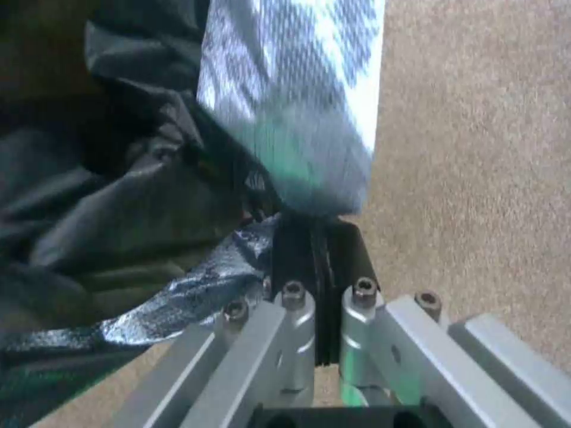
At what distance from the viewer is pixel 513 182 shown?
32.3cm

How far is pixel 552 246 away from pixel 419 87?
19.3 cm

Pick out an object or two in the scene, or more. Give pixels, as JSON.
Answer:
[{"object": "bag", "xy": [119, 208]}]

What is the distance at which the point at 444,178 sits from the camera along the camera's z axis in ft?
1.092

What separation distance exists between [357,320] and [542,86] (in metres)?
0.403

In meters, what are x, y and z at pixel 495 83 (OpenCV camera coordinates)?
(0.255, -0.119, 0.349)

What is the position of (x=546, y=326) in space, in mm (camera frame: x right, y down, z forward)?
(263, 85, 288)

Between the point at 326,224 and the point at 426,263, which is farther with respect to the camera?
the point at 426,263

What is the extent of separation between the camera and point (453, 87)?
0.354 m

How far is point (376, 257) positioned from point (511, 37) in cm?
27.5

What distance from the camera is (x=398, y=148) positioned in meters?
0.345

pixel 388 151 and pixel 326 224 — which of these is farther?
pixel 388 151

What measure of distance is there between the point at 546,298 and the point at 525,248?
41 millimetres

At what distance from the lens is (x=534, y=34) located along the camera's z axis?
13.94 inches

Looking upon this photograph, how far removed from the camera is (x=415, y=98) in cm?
35.6

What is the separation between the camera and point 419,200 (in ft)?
1.081

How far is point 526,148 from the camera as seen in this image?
0.328 m
